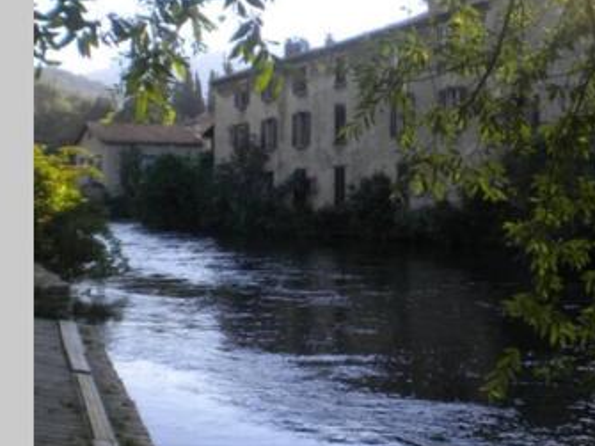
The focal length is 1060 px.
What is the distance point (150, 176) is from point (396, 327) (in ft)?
114

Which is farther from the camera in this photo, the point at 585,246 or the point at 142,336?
the point at 142,336

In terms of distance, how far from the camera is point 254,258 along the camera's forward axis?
28.5 metres

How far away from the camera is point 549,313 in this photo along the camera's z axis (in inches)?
169

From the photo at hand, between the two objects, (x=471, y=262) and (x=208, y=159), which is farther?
(x=208, y=159)

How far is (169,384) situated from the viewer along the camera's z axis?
11321mm

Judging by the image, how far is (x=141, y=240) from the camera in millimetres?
35763

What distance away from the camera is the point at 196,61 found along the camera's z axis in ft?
15.1

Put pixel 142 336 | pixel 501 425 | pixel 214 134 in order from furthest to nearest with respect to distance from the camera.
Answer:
pixel 214 134 > pixel 142 336 > pixel 501 425

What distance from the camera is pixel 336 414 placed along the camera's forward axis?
1005cm

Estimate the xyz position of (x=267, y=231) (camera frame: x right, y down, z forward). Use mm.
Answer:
(-1142, 336, 40216)

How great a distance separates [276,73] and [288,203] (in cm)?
3667

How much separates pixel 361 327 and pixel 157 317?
10.5 ft

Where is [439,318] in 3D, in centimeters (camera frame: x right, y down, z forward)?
(220, 148, 1638)

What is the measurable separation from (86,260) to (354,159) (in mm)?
21655

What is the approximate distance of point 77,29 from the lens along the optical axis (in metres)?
3.63

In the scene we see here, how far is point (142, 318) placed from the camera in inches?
633

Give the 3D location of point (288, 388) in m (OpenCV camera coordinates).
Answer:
(-0.09, 1.76, 11.28)

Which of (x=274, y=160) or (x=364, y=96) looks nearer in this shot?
(x=364, y=96)

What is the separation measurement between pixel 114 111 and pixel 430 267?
68.4 feet

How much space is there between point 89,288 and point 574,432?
10776mm

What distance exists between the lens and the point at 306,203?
132 ft

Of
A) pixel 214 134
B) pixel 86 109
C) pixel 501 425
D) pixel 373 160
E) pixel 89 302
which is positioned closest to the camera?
pixel 501 425
